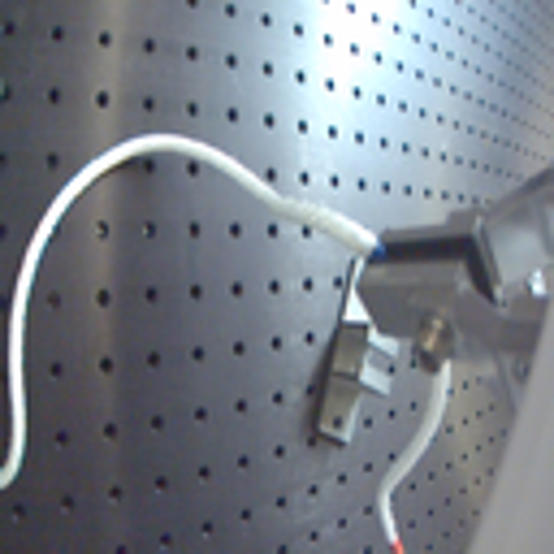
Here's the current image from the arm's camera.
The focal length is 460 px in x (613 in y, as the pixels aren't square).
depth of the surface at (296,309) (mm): 272
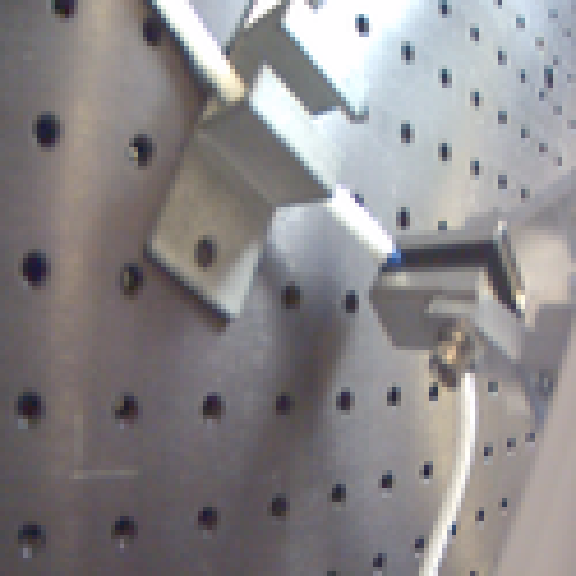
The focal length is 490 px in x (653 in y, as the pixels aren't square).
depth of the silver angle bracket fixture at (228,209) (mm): 127
